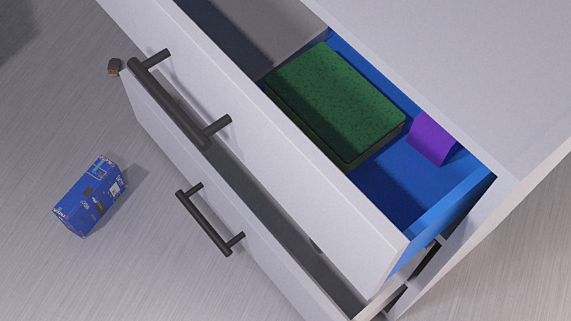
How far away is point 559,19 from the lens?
41.4 centimetres

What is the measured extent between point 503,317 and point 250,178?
379 millimetres

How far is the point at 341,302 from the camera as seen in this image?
704mm

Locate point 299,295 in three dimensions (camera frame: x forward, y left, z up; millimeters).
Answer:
(637, -16, -155)

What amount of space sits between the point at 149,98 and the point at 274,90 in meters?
0.259

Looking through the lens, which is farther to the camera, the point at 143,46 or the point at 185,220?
the point at 185,220

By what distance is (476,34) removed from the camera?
1.329 ft

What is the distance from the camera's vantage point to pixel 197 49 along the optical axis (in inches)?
16.41

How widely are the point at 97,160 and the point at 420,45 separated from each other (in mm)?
487

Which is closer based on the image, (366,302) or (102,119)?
(366,302)

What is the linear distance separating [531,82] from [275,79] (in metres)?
0.218

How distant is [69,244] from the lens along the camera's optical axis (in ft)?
2.449

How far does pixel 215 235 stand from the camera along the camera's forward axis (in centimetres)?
67.6

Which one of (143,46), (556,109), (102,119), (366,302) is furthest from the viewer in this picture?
(102,119)

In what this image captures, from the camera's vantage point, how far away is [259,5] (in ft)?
1.906

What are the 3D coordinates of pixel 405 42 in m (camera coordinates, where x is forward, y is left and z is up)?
(0.399, -0.086, 0.085)

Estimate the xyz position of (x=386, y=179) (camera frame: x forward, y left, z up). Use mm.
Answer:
(492, -89, -17)

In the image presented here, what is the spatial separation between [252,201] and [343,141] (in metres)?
0.312

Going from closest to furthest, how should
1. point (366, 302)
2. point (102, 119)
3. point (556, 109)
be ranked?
point (556, 109) → point (366, 302) → point (102, 119)

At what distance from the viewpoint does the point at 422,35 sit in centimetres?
40.3

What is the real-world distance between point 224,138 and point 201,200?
0.299 meters

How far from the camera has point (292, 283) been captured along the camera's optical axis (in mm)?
632
